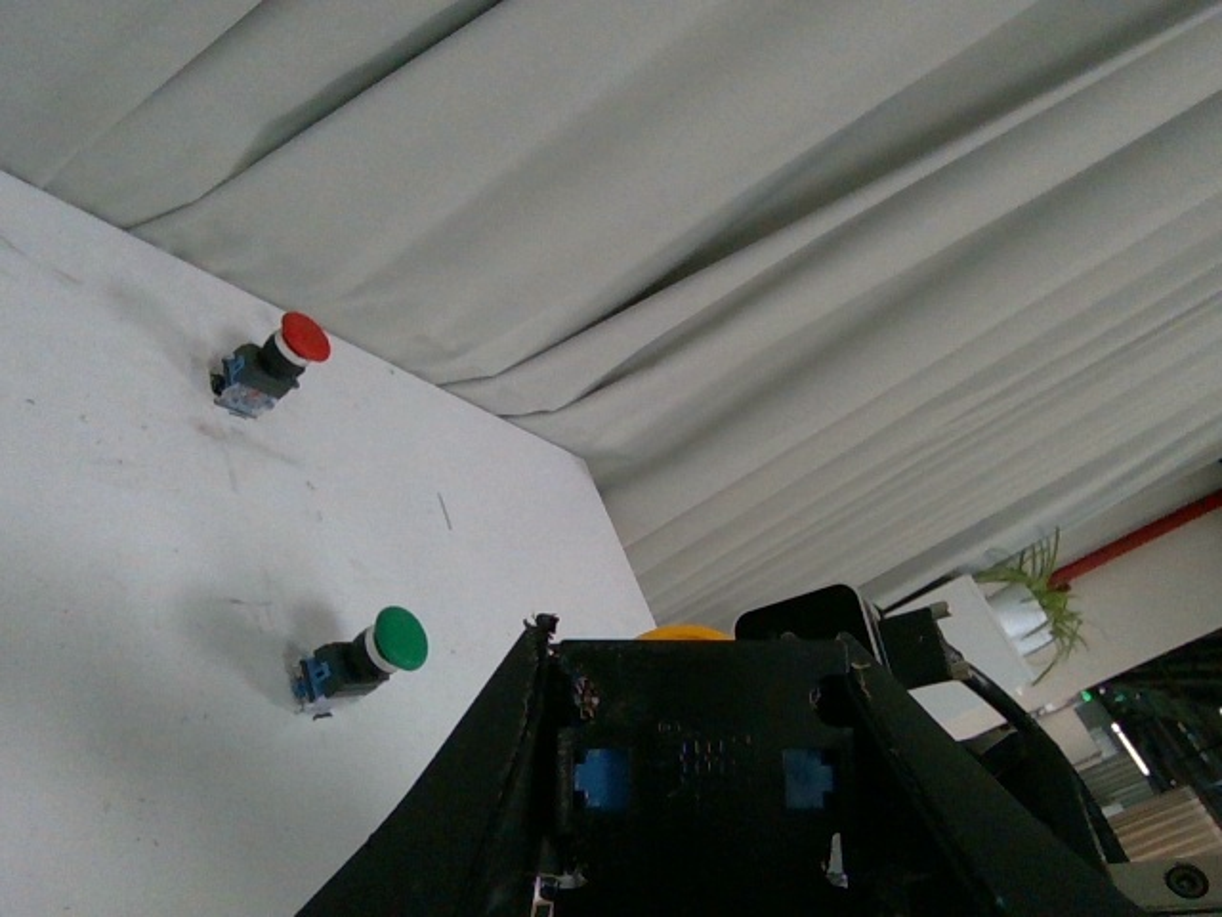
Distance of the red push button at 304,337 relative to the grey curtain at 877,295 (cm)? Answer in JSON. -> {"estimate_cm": 65.6}
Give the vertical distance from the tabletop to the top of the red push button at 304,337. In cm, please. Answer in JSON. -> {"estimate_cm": 7.4}
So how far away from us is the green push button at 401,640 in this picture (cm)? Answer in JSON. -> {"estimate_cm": 42.0}
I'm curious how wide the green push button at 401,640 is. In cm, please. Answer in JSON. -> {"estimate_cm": 3.6}
